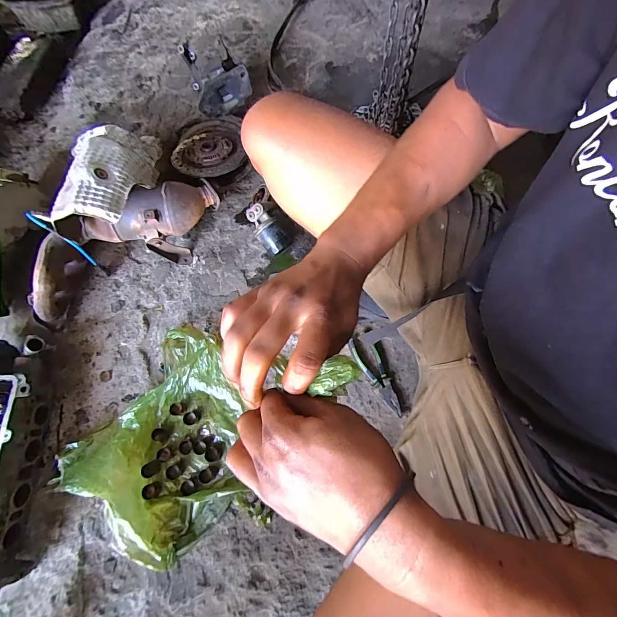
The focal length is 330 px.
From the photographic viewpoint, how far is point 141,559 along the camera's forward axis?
0.585 metres

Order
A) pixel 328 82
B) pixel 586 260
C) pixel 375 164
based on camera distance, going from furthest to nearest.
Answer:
pixel 328 82 → pixel 375 164 → pixel 586 260

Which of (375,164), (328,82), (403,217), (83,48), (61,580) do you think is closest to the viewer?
(403,217)

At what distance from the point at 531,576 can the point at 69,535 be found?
0.811 meters

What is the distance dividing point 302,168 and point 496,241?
24.5 centimetres

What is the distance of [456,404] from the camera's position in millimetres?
382

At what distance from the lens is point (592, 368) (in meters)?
0.255

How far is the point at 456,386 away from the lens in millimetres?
386

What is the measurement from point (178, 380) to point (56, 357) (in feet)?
0.903

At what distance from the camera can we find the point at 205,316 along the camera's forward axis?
0.770 metres

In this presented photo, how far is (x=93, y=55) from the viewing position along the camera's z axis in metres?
1.021

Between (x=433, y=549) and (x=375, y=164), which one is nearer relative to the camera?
(x=433, y=549)

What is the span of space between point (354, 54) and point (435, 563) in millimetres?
1228

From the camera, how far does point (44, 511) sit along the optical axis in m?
0.654

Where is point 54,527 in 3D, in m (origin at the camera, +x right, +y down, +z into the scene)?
(-0.505, 0.435, 0.648)

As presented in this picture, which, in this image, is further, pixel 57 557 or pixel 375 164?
pixel 57 557

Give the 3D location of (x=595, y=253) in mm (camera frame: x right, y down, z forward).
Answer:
(202, -39, 229)

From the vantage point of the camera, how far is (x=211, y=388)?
71.2cm

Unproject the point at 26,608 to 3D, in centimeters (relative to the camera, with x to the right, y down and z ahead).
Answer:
(-51.4, 54.7, 59.5)

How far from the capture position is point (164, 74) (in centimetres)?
99.3

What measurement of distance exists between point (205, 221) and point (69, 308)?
14.67 inches

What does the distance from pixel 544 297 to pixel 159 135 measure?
3.271 ft

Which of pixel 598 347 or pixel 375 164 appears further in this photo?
pixel 375 164
